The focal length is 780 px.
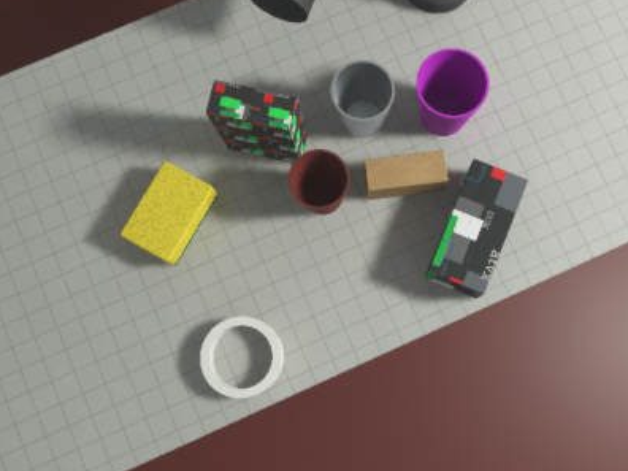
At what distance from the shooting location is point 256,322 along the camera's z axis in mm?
945

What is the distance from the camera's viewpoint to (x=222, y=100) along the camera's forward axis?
0.864 metres

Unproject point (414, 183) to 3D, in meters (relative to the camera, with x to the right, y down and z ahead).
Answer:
(0.121, -0.063, 0.930)

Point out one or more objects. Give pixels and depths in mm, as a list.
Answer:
- box (405,175): 932 mm
- cup (319,181): 990 mm

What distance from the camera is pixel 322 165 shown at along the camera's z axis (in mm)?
950

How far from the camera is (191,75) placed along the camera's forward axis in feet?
3.372

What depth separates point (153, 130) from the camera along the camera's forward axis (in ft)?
3.342

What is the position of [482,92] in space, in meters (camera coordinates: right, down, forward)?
(0.197, -0.167, 0.897)

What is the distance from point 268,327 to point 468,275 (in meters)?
0.248

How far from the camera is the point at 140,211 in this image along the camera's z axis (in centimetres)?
96.1

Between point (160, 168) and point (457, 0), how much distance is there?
432 mm

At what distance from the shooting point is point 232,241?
38.90 inches

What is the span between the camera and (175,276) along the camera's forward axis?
38.80 inches
